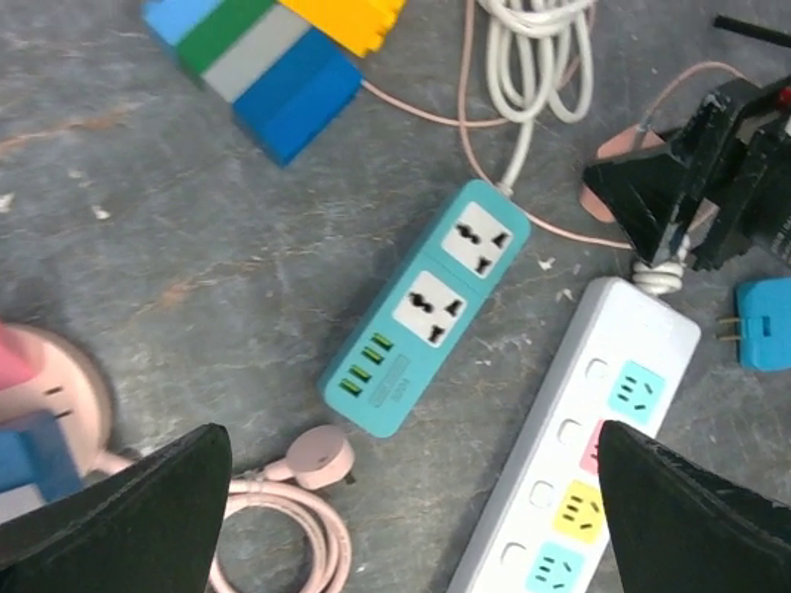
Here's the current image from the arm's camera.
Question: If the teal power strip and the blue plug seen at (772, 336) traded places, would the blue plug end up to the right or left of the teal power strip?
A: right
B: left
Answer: B: left

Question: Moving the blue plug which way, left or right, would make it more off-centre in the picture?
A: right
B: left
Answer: A: right

